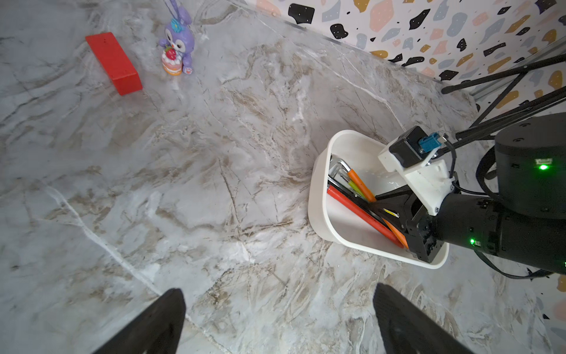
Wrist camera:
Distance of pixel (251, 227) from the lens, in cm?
27.4 centimetres
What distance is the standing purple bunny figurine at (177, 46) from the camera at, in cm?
25.8 centimetres
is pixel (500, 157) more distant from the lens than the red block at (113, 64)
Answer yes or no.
no
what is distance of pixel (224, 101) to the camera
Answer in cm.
30.4 centimetres
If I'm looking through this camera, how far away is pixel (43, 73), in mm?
229 millimetres
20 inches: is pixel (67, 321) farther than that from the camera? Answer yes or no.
no
